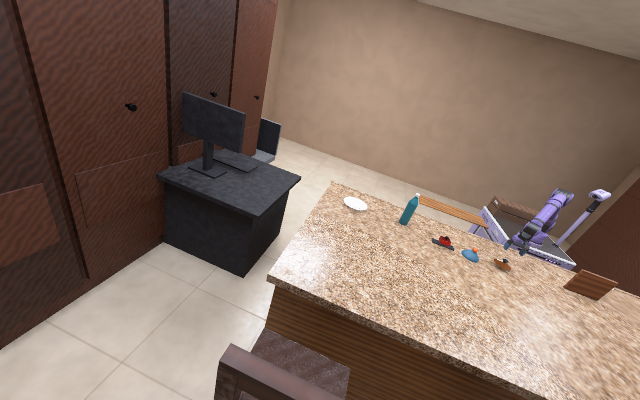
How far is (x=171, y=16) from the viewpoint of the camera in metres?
1.539

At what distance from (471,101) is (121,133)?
5.370 metres

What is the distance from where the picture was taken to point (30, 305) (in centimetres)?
138.8

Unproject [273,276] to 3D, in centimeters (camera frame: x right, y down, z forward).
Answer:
(-21.7, 35.7, 114.1)

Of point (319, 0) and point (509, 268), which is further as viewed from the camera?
point (319, 0)

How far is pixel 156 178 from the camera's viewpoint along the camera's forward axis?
1891 mm

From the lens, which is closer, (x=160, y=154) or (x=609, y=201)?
(x=160, y=154)

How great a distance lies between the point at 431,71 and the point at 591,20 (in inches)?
80.20

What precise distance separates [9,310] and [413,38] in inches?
230.81

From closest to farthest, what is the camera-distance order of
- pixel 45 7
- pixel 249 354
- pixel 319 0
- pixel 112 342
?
pixel 249 354 < pixel 45 7 < pixel 112 342 < pixel 319 0

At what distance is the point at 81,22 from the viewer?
1.145 m

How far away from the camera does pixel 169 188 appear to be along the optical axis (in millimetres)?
1989

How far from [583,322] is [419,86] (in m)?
4.458

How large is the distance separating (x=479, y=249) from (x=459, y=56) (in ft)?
13.494

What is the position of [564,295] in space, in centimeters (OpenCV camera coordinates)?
(166.6, 65.1, 166.6)

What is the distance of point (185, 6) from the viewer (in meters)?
1.603

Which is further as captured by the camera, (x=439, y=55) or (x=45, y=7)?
(x=439, y=55)

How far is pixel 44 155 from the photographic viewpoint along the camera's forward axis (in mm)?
1198

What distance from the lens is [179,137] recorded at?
1968 millimetres

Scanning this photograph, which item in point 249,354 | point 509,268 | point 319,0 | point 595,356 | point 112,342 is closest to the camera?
point 249,354

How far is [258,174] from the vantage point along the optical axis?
2.314 metres

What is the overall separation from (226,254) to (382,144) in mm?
4318

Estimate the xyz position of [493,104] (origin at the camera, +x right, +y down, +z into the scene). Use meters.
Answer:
(3.244, -1.785, 4.571)
